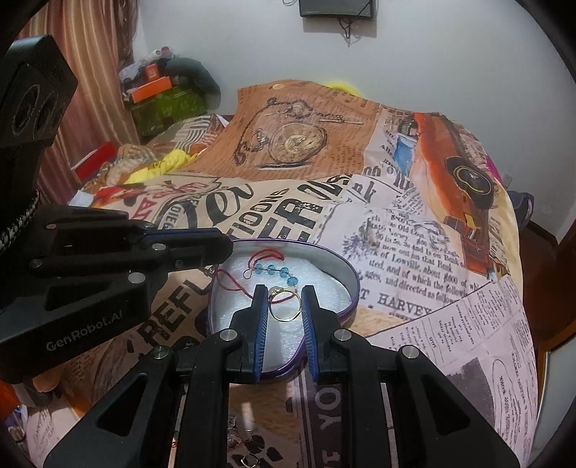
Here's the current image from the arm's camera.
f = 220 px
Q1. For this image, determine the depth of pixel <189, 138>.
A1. 875 mm.

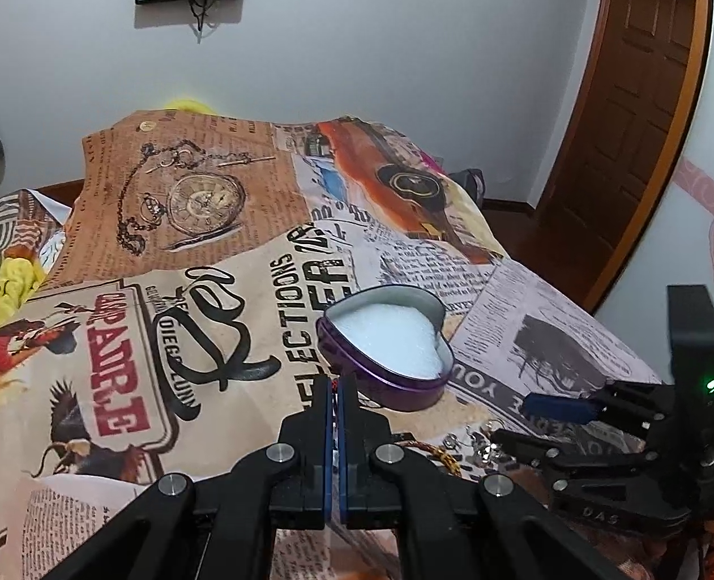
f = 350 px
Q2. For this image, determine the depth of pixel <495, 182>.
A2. 1979 mm.

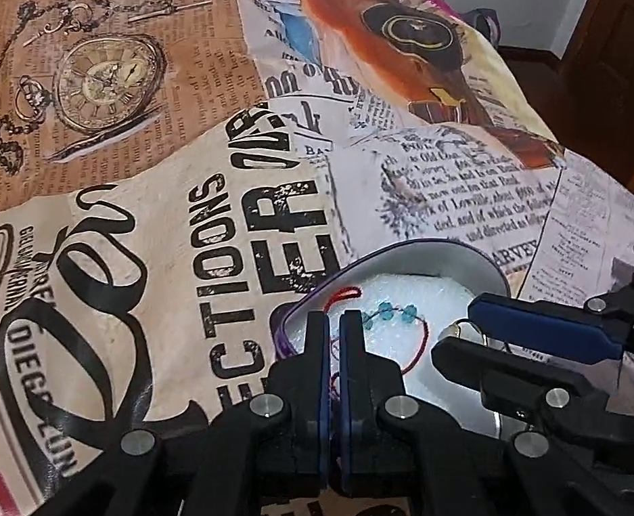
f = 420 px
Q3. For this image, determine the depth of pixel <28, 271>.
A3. 204 mm.

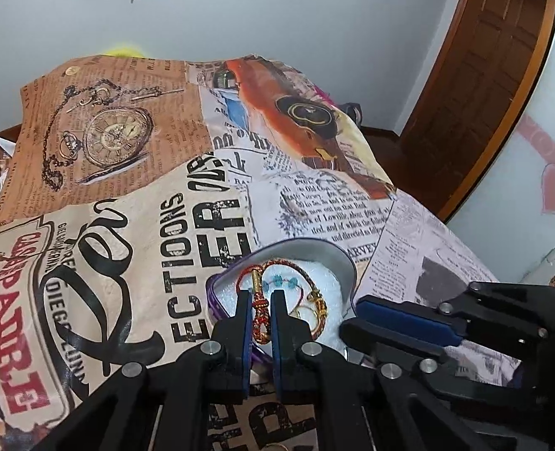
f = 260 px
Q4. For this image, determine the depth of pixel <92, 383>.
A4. 106 mm.

